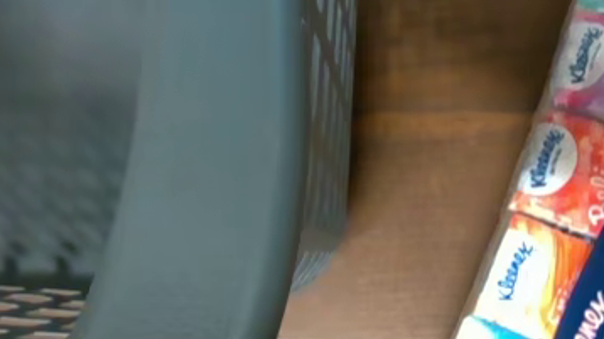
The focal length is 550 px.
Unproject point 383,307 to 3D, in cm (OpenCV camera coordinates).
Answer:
(4.9, 8.2, 31.8)

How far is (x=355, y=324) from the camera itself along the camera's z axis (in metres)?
0.32

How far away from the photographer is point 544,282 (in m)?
0.24

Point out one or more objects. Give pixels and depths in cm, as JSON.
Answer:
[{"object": "tissue pack", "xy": [587, 225], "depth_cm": 24.0}]

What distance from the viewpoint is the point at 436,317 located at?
308mm

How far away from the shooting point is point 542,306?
0.24 metres

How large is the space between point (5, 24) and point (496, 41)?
32.0 centimetres

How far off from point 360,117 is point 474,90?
7.2 centimetres

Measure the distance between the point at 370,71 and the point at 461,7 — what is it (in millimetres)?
69

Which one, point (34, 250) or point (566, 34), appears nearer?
point (566, 34)

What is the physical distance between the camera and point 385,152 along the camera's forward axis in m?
0.34

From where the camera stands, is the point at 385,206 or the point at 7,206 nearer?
the point at 385,206

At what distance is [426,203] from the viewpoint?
32.3cm

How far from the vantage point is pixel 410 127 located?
33.5 centimetres

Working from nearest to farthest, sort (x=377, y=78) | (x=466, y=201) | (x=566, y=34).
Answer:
1. (x=566, y=34)
2. (x=466, y=201)
3. (x=377, y=78)

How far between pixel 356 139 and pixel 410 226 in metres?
0.06

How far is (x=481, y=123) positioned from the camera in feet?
1.06

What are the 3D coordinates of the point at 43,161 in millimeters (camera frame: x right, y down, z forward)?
(-162, -5, 361)
